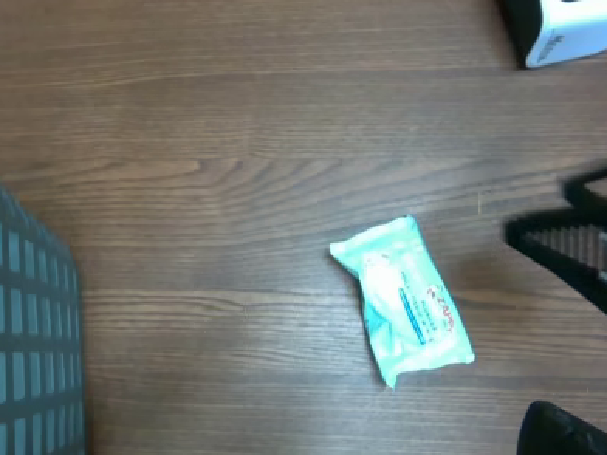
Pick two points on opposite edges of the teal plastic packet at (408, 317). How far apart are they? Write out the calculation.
True size ≈ 12.5 cm
Opposite edges: (371, 229), (430, 369)
Apparent size = √((430 − 371)² + (369 − 229)²) = 152 px
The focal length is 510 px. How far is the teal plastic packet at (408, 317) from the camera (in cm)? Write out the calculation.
Distance from the camera = focal length × true size ÷ apparent size = 510 × 12.5 ÷ 152 = 41.9 cm
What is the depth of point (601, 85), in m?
0.46
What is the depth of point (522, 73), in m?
0.47
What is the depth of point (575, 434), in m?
0.08
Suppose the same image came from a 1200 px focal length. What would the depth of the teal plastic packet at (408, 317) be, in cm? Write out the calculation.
Distance from the camera = focal length × true size ÷ apparent size = 1200 × 12.5 ÷ 152 = 98.7 cm
